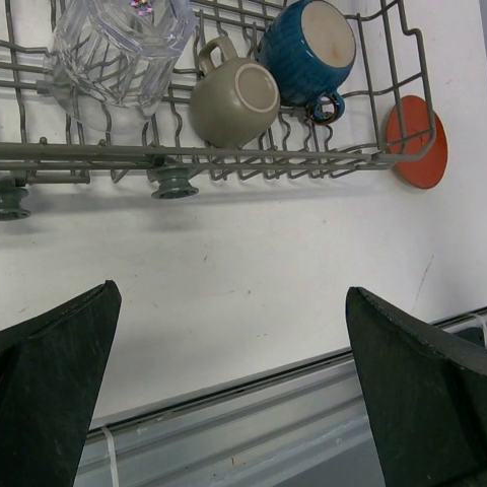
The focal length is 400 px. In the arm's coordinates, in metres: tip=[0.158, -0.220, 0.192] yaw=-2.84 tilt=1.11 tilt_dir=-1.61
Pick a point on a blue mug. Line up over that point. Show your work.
Blue mug: pixel (307, 46)
Where the gripper would land: (105, 292)
Error right in the picture ≈ 0.134 m
Error up in the picture ≈ 0.209 m
Picture right, in the arm's axes = (cos(yaw), sin(yaw)) = (cos(-2.84), sin(-2.84)) = (-0.955, -0.297)
Picture up, in the arm's axes = (-sin(yaw), cos(yaw)) = (0.297, -0.955)
Move = error right * picture right + error up * picture up = 0.134 * (-0.955, -0.297) + 0.209 * (0.297, -0.955) = (-0.066, -0.239) m
New position = tip + move = (0.158, -0.220) + (-0.066, -0.239) = (0.092, -0.459) m
Length of the move = sqrt((-0.066)^2 + (-0.239)^2) = 0.248 m
Lined up before moving (within 0.02 m)? 0.248 >= 0.02, so no
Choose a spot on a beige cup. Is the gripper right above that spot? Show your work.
Beige cup: pixel (235, 98)
Where the gripper would land: (105, 292)
Error right in the picture ≈ 0.071 m
Error up in the picture ≈ 0.148 m
Picture right, in the arm's axes = (cos(yaw), sin(yaw)) = (cos(-2.84), sin(-2.84)) = (-0.955, -0.297)
Picture up, in the arm's axes = (-sin(yaw), cos(yaw)) = (0.297, -0.955)
Move = error right * picture right + error up * picture up = 0.071 * (-0.955, -0.297) + 0.148 * (0.297, -0.955) = (-0.024, -0.162) m
New position = tip + move = (0.158, -0.220) + (-0.024, -0.162) = (0.134, -0.382) m
Length of the move = sqrt((-0.024)^2 + (-0.162)^2) = 0.164 m
Lined up (within 0.02 m)? 0.164 >= 0.02, so no
